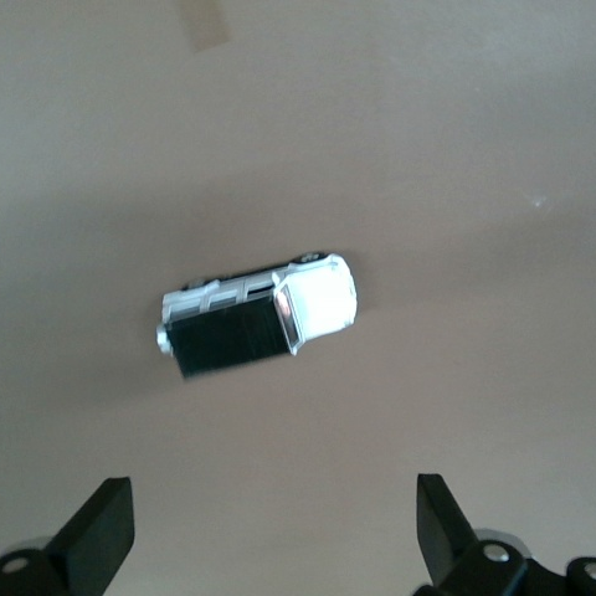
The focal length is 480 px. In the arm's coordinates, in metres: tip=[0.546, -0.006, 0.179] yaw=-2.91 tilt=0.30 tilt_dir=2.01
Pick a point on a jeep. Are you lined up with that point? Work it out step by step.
Jeep: at (262, 317)
Spot straight below the gripper: (275, 318)
Gap right in the image ~ -0.007 m
Gap up in the image ~ 0.002 m
Image right, in the arm's axes = (cos(yaw), sin(yaw)) = (cos(-2.91), sin(-2.91)) = (-0.973, -0.230)
Image up, in the arm's axes = (-sin(yaw), cos(yaw)) = (0.230, -0.973)
Move = gap right * image right + gap up * image up = -0.007 * (-0.973, -0.230) + 0.002 * (0.230, -0.973) = (0.007, 0.000) m
Target = tip + move = (0.546, -0.006) + (0.007, 0.000) = (0.553, -0.006) m
Distance to move = sqrt(0.007**2 + 0.000**2) = 0.007 m
Lined up (within 0.02 m)? 0.007 < 0.02, so yes
